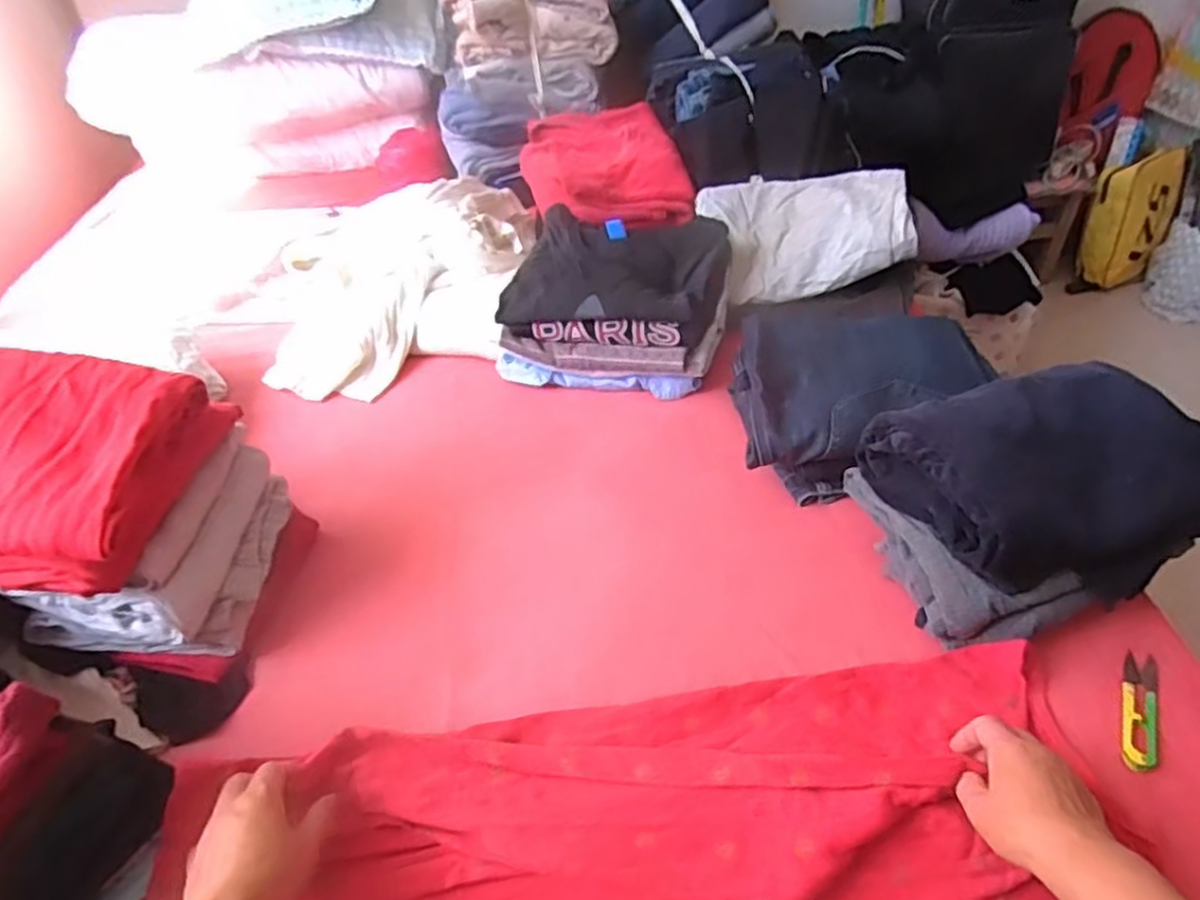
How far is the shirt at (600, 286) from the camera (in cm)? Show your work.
Edge pixels: (514, 275), (724, 292)
True size ≈ 26.2 cm
Size in pixels = √((724 − 514)² + (292 − 275)²) = 211 px
Focal length ≈ 710 px
Depth = focal length × true size ÷ size in pixels = 710 × 26.2 ÷ 211 = 88.2 cm
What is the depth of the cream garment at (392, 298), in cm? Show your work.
Edge pixels: (265, 381), (531, 215)
True size ≈ 42.9 cm
Size in pixels = √((531 − 265)² + (381 − 215)²) = 314 px
Depth = focal length × true size ÷ size in pixels = 710 × 42.9 ÷ 314 = 97.0 cm
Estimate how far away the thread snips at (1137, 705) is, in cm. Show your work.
Edge pixels: (1140, 658), (1140, 772)
True size ≈ 9.3 cm
Size in pixels = 772 − 658 = 114 px
Depth = focal length × true size ÷ size in pixels = 710 × 9.3 ÷ 114 = 57.9 cm
